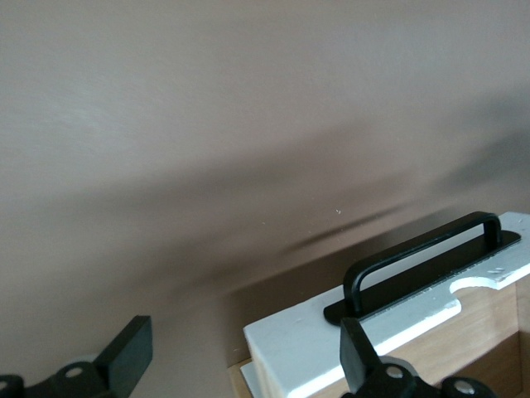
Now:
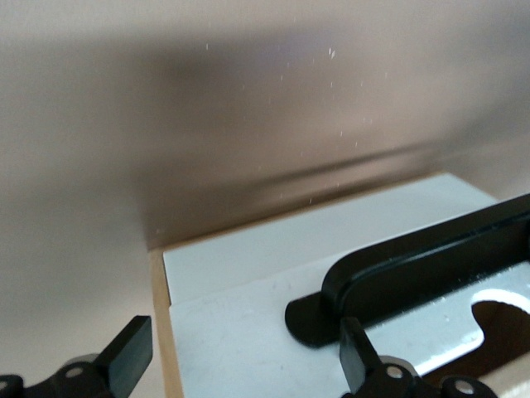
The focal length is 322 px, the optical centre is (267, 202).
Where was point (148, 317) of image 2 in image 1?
on the gripper
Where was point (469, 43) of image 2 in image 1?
[427, 189]
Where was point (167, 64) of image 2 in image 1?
[242, 237]
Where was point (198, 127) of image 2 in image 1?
[261, 272]
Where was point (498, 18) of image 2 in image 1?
[442, 173]
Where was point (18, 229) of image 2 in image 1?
hidden
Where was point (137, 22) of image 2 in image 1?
[226, 218]
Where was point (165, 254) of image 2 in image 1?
[242, 366]
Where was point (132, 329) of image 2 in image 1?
on the gripper
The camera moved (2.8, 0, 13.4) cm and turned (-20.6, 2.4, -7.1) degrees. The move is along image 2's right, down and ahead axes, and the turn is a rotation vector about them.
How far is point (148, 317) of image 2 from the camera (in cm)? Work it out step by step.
Same point in image 1: it moves with the camera, so can't triangulate
Depth by eye ≈ 14.8 cm
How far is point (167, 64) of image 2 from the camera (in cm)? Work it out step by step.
Same point in image 1: (242, 237)
Lens distortion: small
With the camera's turn undone = (242, 237) rotated by (20.6, -2.4, 7.1) degrees = (230, 115)
Disparity in x = 230 - 167 = 63 px
Pixels from centre = 230 - 267 = -37 px
Depth = (focal length · move right - pixels from centre · move ahead) / disparity = (322 · 2.8 - (-37) · 13.4) / 63 = (901.6 - (-495.8)) / 63 = 1397.4 / 63 = 22.2 cm
